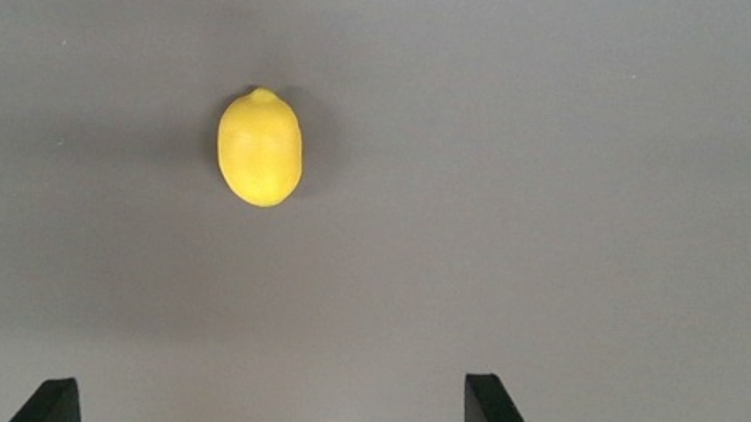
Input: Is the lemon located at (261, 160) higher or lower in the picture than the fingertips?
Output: higher
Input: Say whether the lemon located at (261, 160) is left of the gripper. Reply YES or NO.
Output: YES
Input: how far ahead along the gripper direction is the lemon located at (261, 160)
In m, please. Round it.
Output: roughly 0.31 m
